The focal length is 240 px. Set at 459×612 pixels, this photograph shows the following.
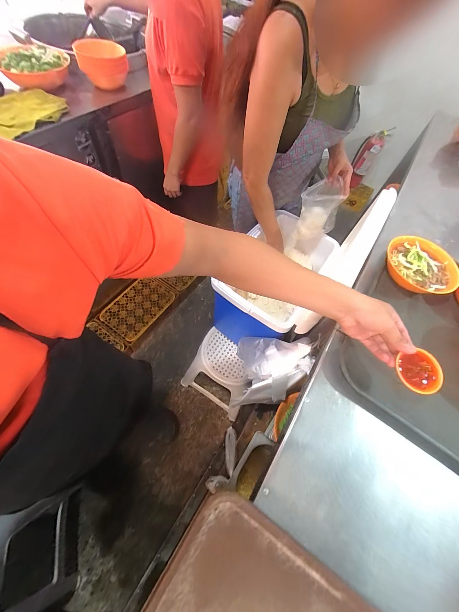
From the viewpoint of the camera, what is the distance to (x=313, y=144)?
59.8 cm

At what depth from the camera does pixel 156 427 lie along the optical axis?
1240mm

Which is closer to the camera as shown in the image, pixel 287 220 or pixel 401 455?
pixel 401 455

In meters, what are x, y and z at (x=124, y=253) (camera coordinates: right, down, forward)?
(-0.105, -0.055, 0.242)

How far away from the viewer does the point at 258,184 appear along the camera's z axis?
68.2 centimetres

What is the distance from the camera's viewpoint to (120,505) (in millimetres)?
1087

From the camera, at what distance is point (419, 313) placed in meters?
0.526

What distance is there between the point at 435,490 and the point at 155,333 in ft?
4.294

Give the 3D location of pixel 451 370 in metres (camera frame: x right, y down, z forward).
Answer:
(0.428, 0.121, 0.463)

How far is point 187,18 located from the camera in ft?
1.783

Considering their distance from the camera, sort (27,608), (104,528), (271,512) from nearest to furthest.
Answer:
(271,512), (27,608), (104,528)

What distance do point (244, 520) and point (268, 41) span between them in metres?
0.804

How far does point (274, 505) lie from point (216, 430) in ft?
3.197

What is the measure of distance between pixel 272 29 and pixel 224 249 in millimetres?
453

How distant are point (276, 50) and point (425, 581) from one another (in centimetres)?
89.2

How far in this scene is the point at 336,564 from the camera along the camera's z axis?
321mm

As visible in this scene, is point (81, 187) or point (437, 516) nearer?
point (81, 187)

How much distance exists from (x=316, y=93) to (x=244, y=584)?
86.7cm

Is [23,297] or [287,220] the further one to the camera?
[287,220]

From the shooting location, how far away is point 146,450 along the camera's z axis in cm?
118.6

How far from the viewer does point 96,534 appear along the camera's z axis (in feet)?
3.451

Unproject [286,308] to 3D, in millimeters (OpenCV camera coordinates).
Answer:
(218, 4, 916)

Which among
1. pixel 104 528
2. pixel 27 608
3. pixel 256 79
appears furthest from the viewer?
pixel 104 528
